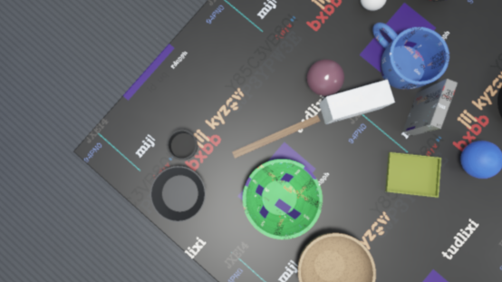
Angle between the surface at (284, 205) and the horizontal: 0°
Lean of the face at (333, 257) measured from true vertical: 89°
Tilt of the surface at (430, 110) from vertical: 1°
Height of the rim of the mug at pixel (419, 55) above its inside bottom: 6.7 cm
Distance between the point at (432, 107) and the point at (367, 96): 8.9 cm
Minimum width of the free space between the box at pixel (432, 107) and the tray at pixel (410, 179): 3.0 cm
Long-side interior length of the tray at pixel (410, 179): 7.5 cm
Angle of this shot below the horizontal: 85°
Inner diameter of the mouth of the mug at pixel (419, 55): 7.7 cm
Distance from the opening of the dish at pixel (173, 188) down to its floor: 2.6 cm
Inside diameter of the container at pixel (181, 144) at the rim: 4.2 cm
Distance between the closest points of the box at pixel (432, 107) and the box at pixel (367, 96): 4.3 cm
